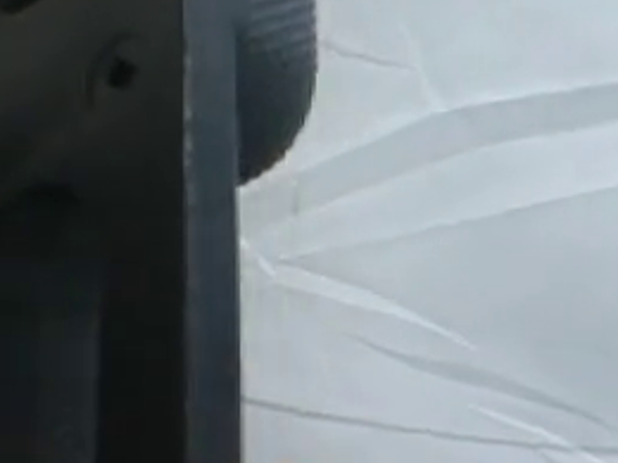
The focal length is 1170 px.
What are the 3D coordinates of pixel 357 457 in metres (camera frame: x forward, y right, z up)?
(0.605, 0.025, -0.116)

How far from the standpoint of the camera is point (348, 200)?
0.616 metres

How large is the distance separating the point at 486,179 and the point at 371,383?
4.63 inches

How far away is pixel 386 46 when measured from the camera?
61.4 cm

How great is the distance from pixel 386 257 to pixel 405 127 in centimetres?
6.7

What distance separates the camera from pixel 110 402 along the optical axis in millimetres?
114

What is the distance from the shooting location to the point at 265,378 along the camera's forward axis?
2.057 feet

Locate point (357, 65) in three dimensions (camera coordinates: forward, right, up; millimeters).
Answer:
(619, 25, 87)

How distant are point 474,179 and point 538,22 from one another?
0.081 meters

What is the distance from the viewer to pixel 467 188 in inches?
23.35

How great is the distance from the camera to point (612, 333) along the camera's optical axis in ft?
1.844

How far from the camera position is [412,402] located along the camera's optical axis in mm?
596

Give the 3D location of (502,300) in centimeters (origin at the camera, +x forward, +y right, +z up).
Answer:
(58.2, 9.3, -3.4)

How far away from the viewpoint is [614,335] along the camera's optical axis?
561mm

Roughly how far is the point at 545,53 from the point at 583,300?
0.120 meters

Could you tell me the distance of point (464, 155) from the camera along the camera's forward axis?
1.952 ft
